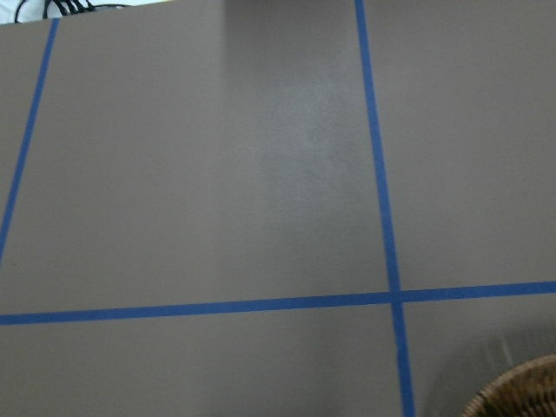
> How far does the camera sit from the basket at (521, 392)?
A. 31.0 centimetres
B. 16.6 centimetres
A
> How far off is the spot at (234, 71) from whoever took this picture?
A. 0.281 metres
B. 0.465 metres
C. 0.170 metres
B
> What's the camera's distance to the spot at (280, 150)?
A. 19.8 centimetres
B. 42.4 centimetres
B
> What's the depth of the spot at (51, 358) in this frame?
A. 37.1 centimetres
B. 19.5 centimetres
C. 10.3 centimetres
A
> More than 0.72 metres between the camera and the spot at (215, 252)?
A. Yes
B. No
B
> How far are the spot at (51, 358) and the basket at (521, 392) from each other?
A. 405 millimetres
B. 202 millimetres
A
